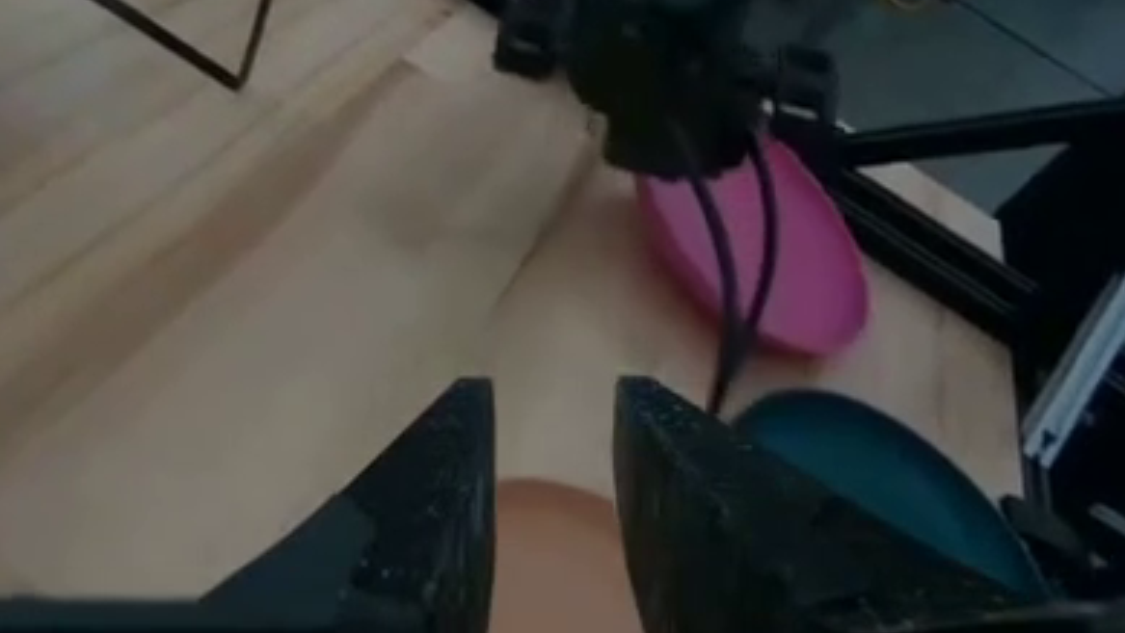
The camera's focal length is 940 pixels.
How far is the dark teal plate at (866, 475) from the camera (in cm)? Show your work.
Actual size: about 16.2 cm
Edge pixels: (765, 398), (1032, 555)
Apparent size = sqrt((1032 - 765)^2 + (555 - 398)^2) = 310 px
Depth = focal length * actual size / apparent size = 940 * 16.2 / 310 = 49.1 cm
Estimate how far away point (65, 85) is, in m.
0.476
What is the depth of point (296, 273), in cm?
46.0
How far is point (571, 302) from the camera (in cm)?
53.2
